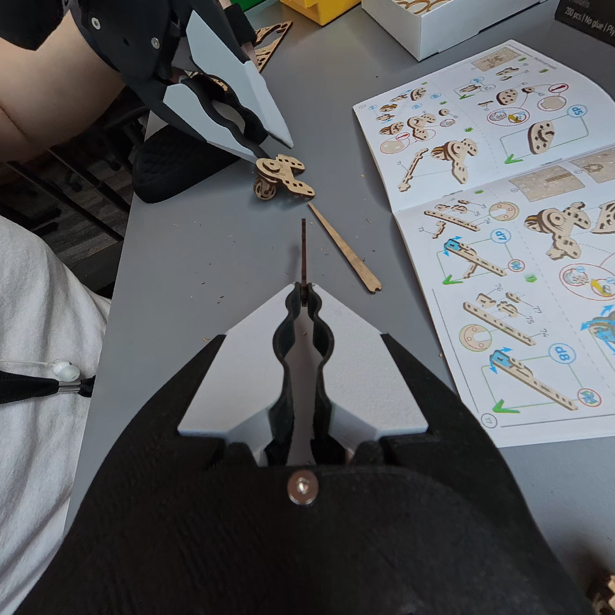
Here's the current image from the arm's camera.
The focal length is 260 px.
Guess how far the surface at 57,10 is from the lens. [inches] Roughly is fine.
~6 in

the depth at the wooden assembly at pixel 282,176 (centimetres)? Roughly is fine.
~22 cm

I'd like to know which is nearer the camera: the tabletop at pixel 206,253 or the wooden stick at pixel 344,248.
The wooden stick

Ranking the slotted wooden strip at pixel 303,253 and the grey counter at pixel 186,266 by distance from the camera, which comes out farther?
The grey counter

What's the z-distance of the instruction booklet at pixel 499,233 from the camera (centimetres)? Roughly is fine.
~15 cm

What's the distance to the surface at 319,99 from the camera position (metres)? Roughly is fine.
~0.29 m

